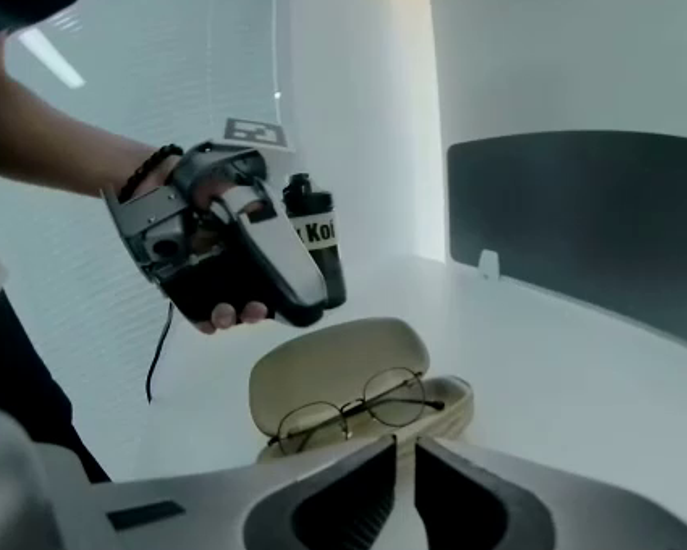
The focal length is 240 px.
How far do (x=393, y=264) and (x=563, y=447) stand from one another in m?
0.500

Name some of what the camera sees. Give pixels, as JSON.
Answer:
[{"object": "glasses case", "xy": [337, 368]}]

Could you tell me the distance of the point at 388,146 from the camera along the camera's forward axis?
0.631 m

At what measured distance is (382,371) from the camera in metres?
0.209

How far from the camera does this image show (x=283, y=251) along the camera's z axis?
168mm

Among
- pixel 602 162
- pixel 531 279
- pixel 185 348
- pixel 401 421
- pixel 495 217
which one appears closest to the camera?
pixel 401 421

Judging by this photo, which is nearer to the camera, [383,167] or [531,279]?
[531,279]

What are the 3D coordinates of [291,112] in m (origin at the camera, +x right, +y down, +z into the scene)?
(-0.135, -0.381, 0.551)

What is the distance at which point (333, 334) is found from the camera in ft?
0.746

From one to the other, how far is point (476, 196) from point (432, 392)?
1.173 feet

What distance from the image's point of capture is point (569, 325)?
0.219 m

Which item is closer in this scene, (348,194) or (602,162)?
(602,162)

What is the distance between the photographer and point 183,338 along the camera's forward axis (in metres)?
0.457

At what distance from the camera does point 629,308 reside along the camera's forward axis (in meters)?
0.174

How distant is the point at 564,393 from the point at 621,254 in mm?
203

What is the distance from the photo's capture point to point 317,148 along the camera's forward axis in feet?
1.928

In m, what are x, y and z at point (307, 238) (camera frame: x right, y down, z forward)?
(-0.053, -0.054, 0.374)

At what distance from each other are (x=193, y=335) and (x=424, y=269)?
0.490 metres
